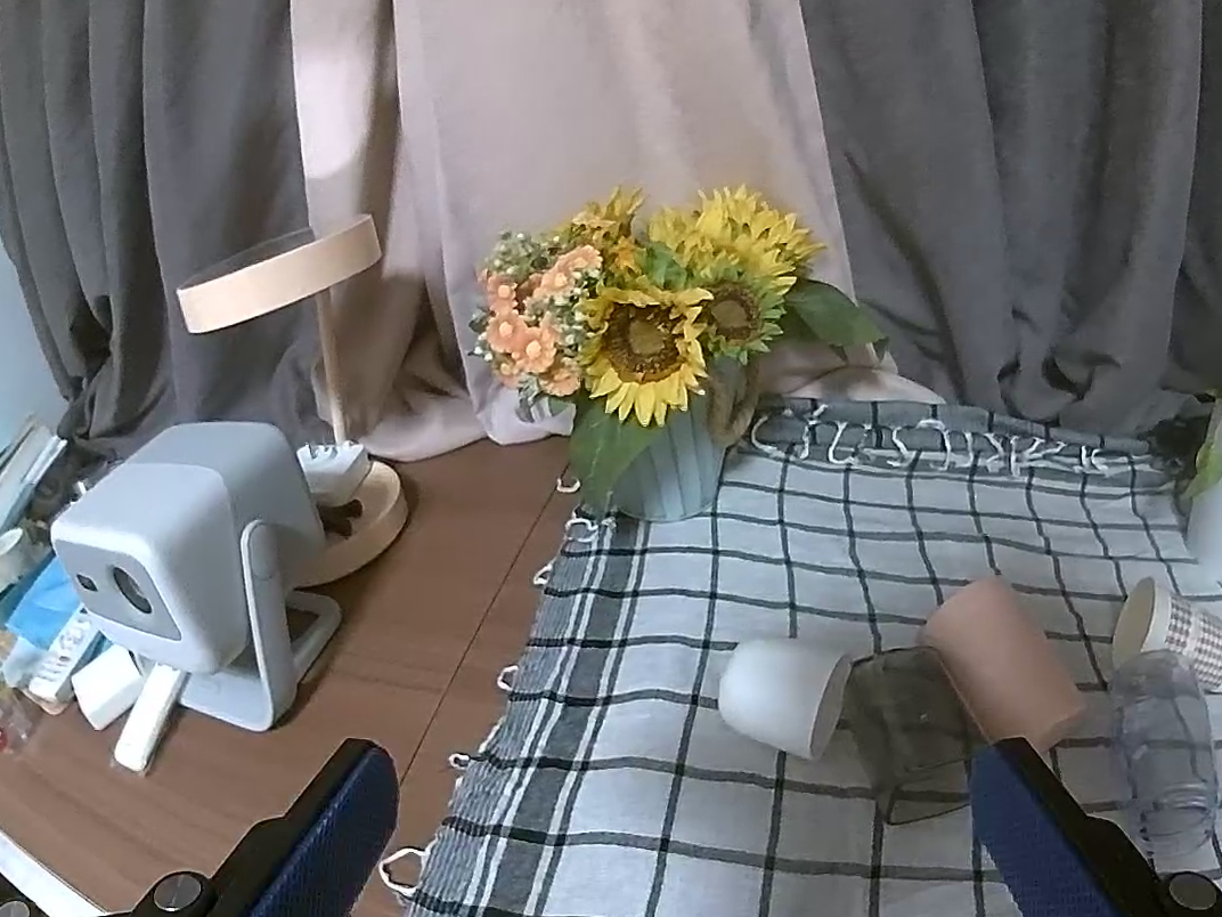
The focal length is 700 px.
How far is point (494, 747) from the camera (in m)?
0.431
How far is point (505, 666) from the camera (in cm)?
49.3
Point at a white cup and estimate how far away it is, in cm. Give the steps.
Position in the image: (777, 689)
Endpoints: (766, 744), (797, 640)
Apparent size = √((797 - 766)² + (744 - 640)²) = 109 px
Real size ≈ 6.4 cm
Depth = focal length × real size / apparent size = 700 × 6.4 / 109 = 41.1 cm
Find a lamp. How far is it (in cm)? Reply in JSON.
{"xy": [295, 267], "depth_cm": 42.0}
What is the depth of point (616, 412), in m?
0.485
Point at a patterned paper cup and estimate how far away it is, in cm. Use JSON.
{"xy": [1157, 617], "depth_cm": 40.4}
